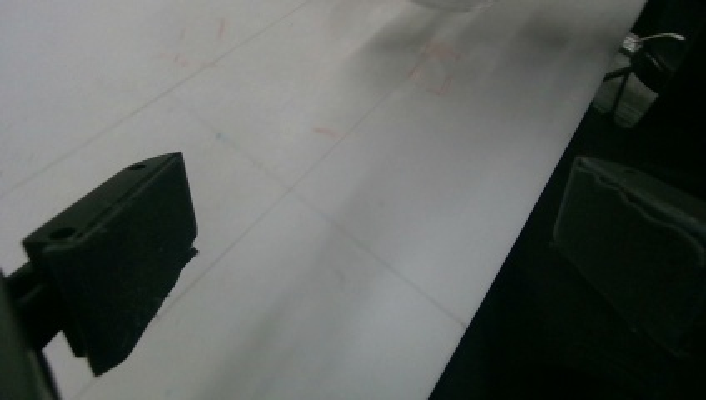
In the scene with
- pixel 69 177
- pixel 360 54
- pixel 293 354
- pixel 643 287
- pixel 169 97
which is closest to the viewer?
pixel 643 287

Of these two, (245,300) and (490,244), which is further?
(490,244)

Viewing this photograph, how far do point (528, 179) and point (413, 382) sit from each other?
0.131 meters

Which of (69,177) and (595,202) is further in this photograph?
(69,177)

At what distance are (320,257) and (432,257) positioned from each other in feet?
0.177

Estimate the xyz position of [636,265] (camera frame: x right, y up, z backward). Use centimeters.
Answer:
(5.2, -1.2, -6.5)

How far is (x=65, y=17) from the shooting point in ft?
0.706

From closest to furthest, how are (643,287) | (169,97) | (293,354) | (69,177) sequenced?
(643,287) < (293,354) < (69,177) < (169,97)

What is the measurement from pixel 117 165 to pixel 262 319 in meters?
0.104

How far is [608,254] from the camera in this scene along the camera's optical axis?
0.233 ft

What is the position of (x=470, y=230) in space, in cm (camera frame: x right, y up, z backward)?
(6.1, -1.6, -18.5)

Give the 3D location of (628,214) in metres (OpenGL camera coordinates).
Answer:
(0.052, -0.003, -0.067)

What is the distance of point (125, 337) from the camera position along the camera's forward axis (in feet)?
0.208

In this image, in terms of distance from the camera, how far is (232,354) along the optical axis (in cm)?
14.2

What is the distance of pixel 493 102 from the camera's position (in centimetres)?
23.4

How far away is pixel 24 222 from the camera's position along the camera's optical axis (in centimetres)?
15.4

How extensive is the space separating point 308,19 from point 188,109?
0.353 ft

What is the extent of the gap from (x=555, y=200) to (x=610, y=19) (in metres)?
0.213

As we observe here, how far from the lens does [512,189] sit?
0.203 metres

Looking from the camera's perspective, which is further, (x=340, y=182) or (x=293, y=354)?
(x=340, y=182)

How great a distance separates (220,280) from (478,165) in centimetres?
15.0

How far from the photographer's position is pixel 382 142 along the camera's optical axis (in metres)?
0.205

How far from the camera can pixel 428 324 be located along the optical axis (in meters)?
0.159
